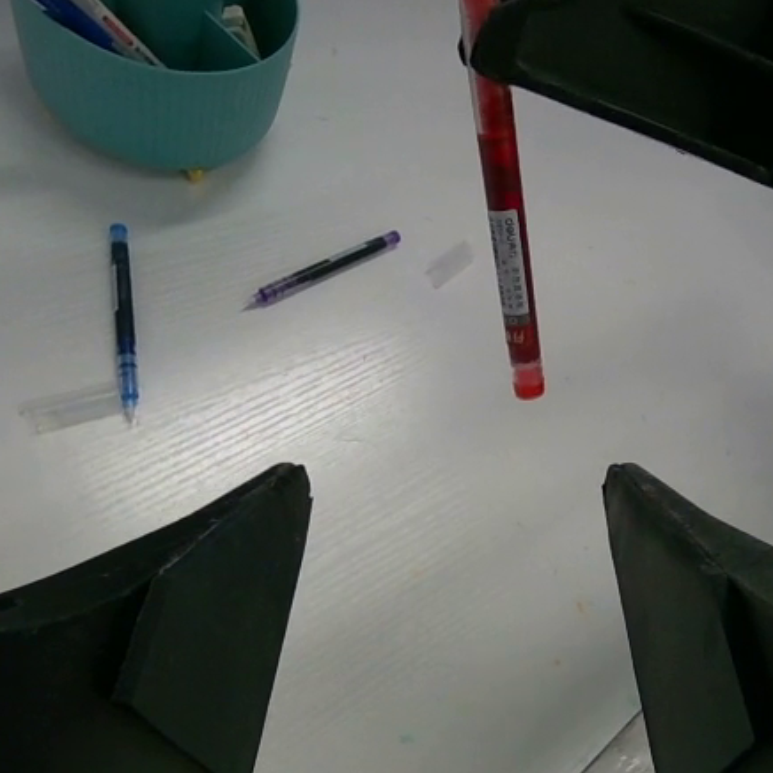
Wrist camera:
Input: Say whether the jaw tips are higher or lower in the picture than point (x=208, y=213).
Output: Lower
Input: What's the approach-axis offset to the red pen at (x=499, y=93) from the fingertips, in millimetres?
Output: Approx. 76mm
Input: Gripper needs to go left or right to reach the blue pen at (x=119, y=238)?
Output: Left
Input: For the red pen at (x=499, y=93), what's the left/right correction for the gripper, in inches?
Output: Right 0.4in
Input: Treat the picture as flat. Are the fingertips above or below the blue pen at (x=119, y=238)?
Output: Below
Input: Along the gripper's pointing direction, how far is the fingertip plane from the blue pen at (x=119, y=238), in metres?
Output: Approx. 0.239m
